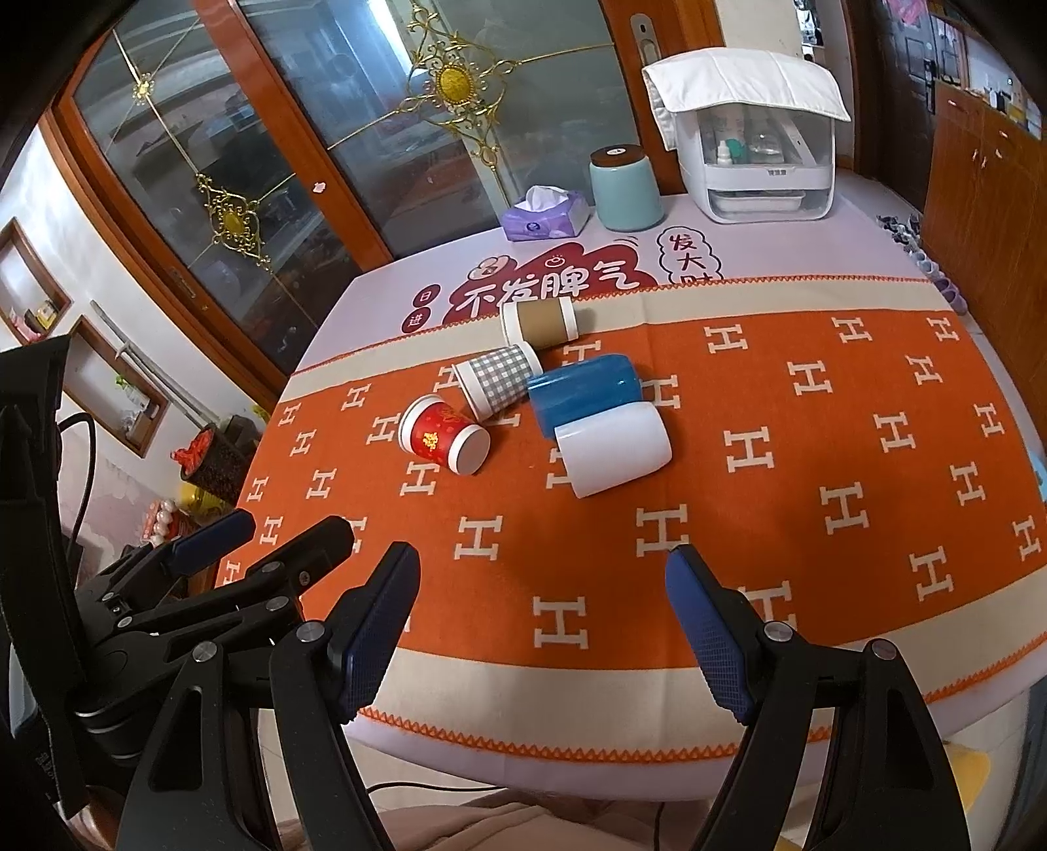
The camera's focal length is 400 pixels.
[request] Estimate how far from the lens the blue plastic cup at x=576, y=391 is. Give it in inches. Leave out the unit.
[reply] 14.6
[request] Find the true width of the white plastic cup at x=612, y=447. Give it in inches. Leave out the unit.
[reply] 2.5
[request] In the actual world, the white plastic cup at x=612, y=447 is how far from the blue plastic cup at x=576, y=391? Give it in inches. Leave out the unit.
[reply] 2.7
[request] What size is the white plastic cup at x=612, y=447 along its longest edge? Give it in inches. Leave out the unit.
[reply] 3.7
